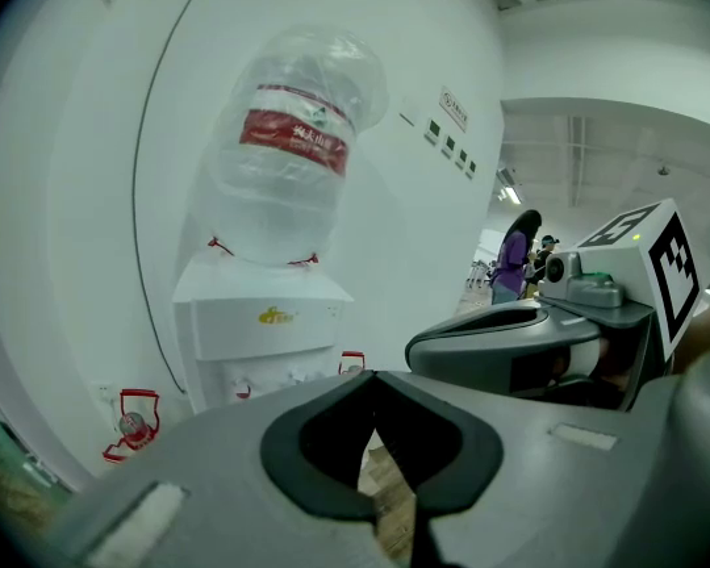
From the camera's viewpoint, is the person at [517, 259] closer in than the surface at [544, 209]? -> Yes
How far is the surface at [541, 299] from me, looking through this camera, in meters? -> 0.112m from the camera.
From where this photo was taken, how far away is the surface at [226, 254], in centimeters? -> Roughly 32.9cm.
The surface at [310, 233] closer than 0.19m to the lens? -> No
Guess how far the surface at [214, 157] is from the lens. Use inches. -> 9.7in, roughly.
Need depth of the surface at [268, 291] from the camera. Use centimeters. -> About 29.7cm.
